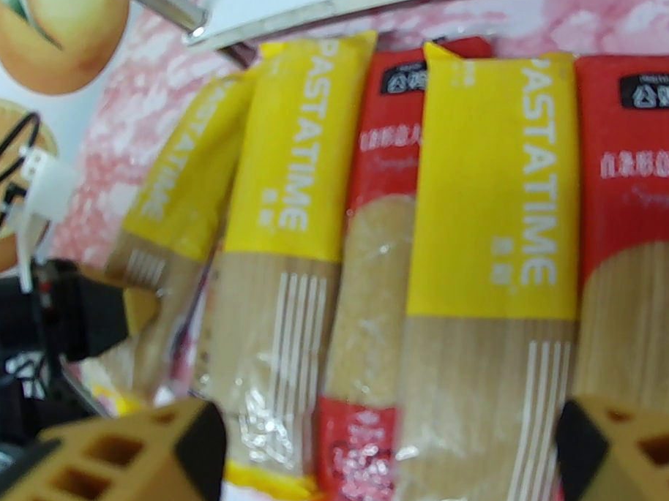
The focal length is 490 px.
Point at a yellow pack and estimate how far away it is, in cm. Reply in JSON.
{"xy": [496, 236], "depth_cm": 22.3}
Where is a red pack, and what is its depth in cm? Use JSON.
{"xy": [356, 434], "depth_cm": 22.4}
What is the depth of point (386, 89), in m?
0.290
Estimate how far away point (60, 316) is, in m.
0.249
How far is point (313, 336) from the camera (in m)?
0.259
